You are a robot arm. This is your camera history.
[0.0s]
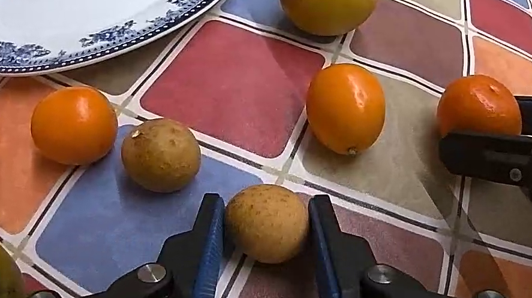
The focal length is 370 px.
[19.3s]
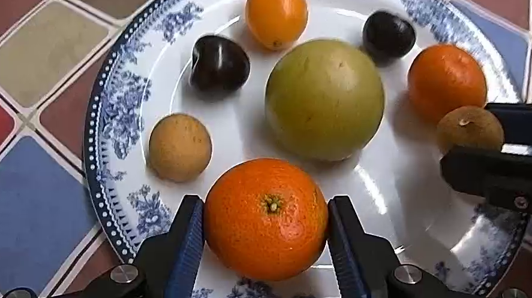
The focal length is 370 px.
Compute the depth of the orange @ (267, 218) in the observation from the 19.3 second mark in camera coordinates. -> 100 millimetres from the camera.
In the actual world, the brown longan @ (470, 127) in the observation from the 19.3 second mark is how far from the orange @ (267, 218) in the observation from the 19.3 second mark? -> Estimated: 84 millimetres.
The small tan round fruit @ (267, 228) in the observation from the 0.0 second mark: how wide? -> roughly 25 millimetres
